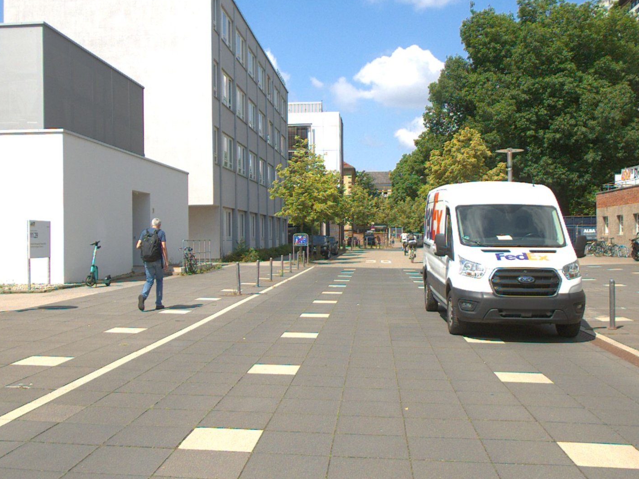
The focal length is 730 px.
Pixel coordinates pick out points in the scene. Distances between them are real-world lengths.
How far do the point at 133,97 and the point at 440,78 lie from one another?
126ft

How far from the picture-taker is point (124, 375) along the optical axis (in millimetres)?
7701

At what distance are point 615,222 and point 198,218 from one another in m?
26.5

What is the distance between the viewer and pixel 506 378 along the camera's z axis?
7.99m

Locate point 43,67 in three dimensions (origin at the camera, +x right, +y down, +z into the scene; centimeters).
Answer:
(-905, -537, 2360)

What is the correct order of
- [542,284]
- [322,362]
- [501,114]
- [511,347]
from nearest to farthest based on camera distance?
[322,362] < [511,347] < [542,284] < [501,114]

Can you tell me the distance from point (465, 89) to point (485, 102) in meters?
4.35

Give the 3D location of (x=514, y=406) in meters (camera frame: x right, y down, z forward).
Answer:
(1.74, 1.42, 6.63)

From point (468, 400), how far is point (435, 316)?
7.32 m

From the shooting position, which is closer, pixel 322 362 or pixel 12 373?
pixel 12 373

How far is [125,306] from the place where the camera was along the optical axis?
15.1m

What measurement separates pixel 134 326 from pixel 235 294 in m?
6.98

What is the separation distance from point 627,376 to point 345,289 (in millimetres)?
13150

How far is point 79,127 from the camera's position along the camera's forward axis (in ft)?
86.6

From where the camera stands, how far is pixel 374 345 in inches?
408

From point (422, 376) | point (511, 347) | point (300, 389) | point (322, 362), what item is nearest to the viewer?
point (300, 389)

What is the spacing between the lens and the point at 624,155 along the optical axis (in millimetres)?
56461

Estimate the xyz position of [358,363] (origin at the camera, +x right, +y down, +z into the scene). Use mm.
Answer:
(463, 1408, 8775)

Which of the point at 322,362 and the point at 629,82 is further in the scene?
the point at 629,82

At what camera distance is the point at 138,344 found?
9.93 meters

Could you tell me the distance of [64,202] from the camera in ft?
70.2

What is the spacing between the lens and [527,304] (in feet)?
35.7
